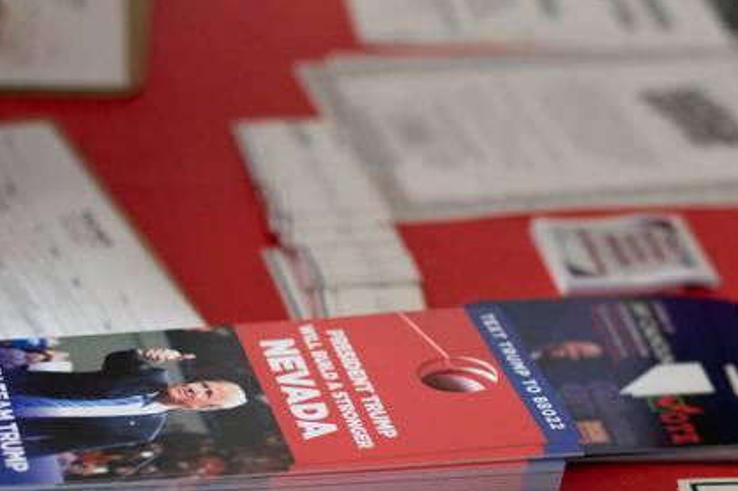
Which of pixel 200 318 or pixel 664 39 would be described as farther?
pixel 664 39

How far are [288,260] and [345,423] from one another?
316 millimetres

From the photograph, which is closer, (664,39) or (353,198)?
(353,198)

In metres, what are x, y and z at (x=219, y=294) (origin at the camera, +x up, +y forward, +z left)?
(-0.03, 1.08, 0.09)

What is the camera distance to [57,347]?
2.82 feet

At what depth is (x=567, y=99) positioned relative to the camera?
135 cm

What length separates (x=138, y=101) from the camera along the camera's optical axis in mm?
1355

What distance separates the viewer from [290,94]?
4.50 feet

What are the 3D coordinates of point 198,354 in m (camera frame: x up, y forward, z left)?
(-0.05, 0.86, 0.08)

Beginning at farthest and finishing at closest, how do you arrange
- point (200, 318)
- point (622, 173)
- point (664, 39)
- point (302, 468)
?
point (664, 39), point (622, 173), point (200, 318), point (302, 468)

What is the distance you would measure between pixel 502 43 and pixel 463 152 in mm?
217

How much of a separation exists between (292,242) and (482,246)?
0.38 feet

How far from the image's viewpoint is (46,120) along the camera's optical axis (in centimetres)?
130

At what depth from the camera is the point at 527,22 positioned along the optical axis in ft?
4.87

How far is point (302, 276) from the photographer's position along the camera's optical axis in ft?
3.56

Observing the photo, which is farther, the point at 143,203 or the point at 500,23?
the point at 500,23

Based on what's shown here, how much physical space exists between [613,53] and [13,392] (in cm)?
73

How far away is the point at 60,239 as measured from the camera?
1117 mm

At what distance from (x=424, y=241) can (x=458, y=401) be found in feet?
1.08

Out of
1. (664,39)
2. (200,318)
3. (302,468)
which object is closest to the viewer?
(302,468)

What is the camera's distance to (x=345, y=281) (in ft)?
3.52

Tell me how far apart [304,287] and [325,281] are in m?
0.01

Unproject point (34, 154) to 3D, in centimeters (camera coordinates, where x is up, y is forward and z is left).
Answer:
(6, 124, 22)
